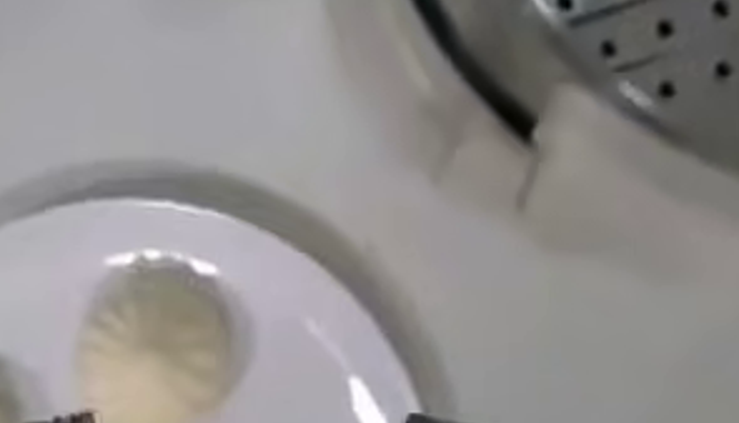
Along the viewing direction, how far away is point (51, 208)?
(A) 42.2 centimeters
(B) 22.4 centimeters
(A)
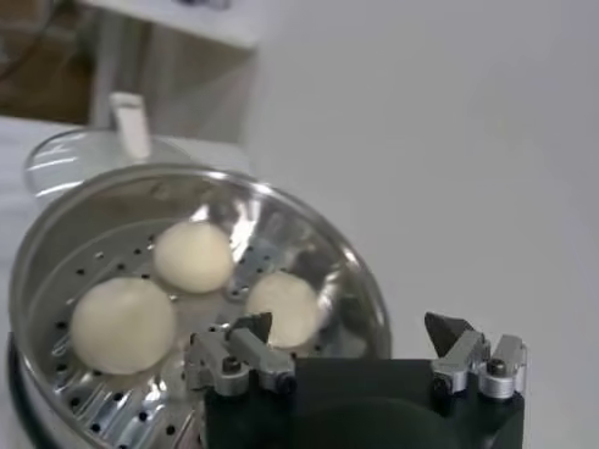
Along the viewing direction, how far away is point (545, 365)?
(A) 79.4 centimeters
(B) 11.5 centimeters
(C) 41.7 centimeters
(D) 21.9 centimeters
(C)
